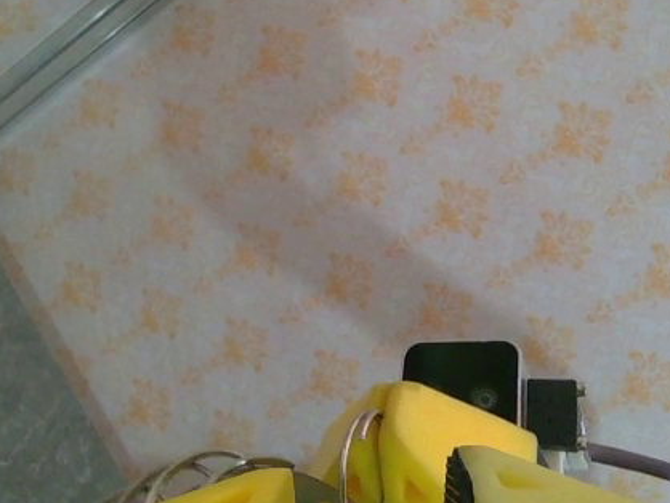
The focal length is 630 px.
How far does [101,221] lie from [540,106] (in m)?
0.445

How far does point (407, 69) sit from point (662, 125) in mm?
222

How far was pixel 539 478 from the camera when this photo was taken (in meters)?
0.079

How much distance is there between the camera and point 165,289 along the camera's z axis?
642 mm

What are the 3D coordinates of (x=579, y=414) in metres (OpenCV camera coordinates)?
(0.081, 0.054, 0.206)

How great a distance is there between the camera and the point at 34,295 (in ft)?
2.235

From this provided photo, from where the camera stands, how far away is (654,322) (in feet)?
1.715

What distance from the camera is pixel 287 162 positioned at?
600mm

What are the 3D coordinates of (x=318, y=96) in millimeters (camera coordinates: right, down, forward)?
(-15, -144, 588)

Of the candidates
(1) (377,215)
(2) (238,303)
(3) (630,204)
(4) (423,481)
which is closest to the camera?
(4) (423,481)

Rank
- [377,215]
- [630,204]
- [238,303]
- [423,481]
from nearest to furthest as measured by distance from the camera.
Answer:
[423,481] < [630,204] < [377,215] < [238,303]

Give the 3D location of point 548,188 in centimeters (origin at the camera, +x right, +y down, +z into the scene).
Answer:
(18.6, -5.5, 53.9)

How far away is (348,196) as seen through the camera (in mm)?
587

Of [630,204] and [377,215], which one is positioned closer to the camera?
[630,204]

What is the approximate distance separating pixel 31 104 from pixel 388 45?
36.9 cm

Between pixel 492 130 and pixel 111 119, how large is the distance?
1.242 feet

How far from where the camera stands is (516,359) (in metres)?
0.212

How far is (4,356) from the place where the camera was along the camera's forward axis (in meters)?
0.572

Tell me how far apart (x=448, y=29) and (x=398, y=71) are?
5.6cm

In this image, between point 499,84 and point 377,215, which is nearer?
point 499,84

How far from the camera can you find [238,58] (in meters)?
0.606

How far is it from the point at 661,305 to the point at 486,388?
1.260 ft

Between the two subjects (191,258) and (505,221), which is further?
(191,258)
